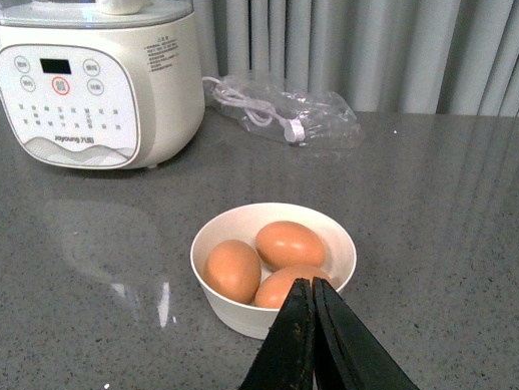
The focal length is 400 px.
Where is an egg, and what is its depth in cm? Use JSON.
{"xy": [232, 265], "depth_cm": 28.0}
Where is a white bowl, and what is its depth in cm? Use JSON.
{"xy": [239, 223], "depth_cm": 32.8}
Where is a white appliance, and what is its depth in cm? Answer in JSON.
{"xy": [97, 67], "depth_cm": 38.4}
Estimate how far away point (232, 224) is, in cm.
32.4
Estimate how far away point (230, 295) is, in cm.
27.0
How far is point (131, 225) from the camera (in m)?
0.389
